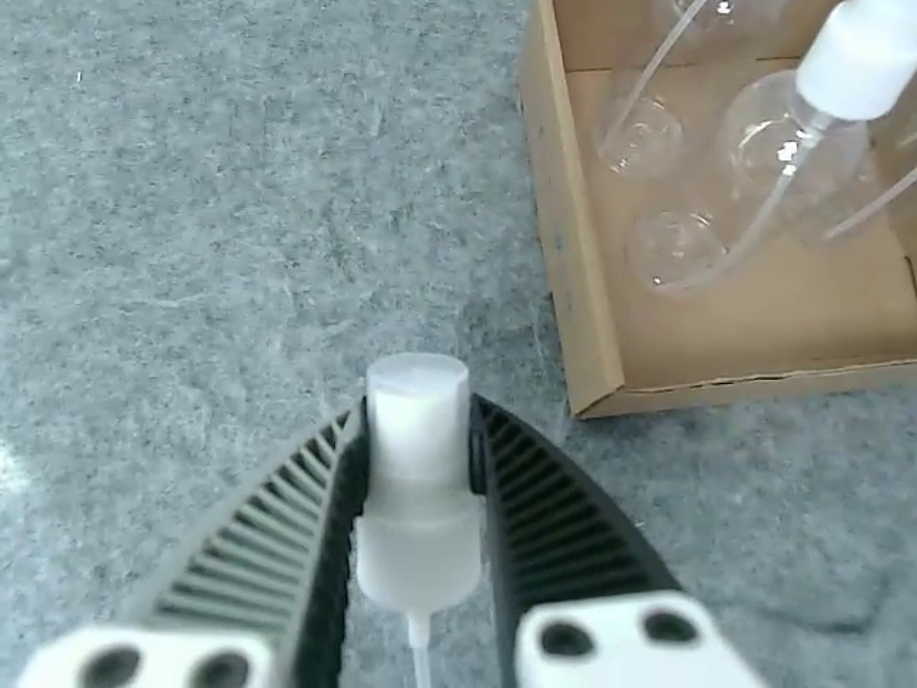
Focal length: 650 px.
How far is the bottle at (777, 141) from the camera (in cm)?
17.3
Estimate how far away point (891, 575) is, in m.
0.22
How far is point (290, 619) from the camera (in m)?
0.08
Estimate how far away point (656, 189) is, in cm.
26.7
